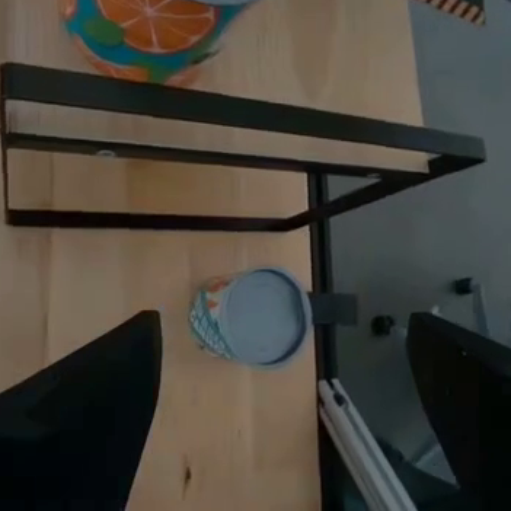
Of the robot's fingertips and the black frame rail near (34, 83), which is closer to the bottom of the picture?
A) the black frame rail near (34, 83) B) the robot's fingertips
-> B
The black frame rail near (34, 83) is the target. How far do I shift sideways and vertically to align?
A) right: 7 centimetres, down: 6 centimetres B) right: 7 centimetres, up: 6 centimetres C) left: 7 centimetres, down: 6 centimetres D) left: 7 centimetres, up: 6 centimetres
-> D
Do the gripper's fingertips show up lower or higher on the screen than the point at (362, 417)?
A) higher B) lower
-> A
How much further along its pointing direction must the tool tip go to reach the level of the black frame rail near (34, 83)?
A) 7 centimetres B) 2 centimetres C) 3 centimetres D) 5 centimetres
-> D
